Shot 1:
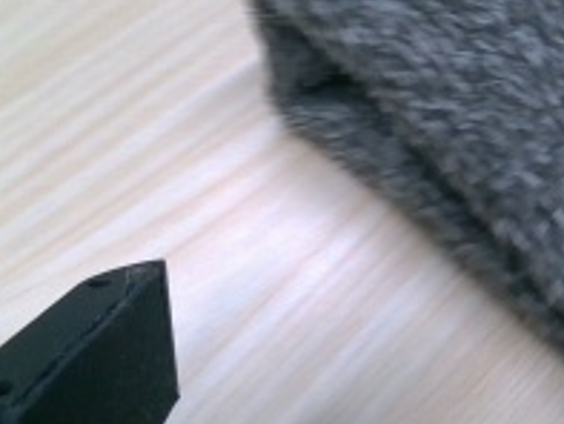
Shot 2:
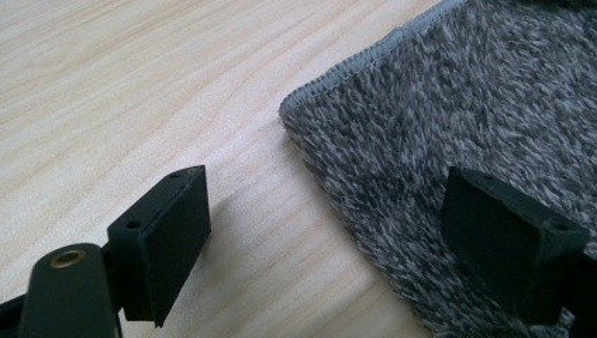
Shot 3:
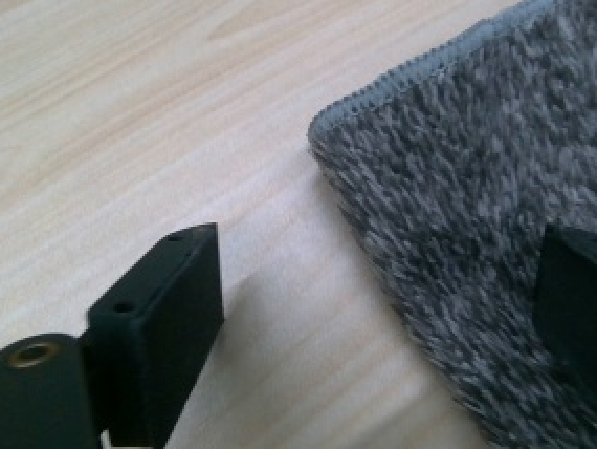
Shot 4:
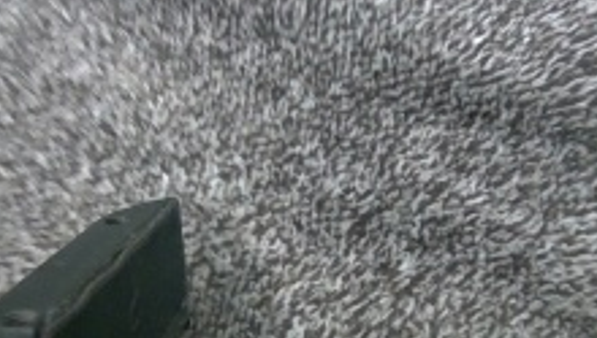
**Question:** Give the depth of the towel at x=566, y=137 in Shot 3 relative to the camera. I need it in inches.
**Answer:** Maybe 4.0 inches.

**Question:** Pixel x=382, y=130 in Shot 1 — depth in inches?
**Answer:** Somewhere near 6.0 inches.

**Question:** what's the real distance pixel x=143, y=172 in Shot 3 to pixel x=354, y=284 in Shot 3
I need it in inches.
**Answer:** Looks like 2.6 inches.

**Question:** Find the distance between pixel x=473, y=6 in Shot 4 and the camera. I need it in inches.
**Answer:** Its depth is about 4.8 inches.

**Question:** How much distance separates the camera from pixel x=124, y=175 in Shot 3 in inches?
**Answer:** It's roughly 5.1 inches from the lens.

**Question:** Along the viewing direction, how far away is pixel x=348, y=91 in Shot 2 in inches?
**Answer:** Looks like 4.1 inches.

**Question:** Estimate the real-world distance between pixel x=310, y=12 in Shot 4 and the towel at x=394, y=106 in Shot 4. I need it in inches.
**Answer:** I'd say 1.1 inches.

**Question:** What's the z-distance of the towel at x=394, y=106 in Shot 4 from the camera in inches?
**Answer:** It's 4.6 inches away.

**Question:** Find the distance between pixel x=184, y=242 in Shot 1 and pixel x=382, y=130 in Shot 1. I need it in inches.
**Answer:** Around 2.1 inches, point to point.

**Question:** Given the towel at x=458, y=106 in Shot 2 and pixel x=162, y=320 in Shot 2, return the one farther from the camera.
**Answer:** That would be the towel at x=458, y=106 in Shot 2.

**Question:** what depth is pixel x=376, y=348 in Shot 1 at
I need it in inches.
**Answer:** That's 5.0 inches.

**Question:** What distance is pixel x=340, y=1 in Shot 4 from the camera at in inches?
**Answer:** Looks like 5.0 inches.

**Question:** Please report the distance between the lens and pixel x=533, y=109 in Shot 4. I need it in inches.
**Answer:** Roughly 4.4 inches.

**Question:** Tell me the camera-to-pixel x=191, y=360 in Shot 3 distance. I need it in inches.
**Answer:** It's 3.1 inches away.

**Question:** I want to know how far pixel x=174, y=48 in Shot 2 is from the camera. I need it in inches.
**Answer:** 5.4 inches, roughly.

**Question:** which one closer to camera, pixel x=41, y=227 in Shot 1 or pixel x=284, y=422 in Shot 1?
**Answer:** Pixel x=284, y=422 in Shot 1 is in front.

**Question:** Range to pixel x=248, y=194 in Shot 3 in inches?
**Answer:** I'd estimate 4.8 inches.

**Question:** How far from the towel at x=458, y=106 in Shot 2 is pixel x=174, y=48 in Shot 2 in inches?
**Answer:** I get 4.7 inches.

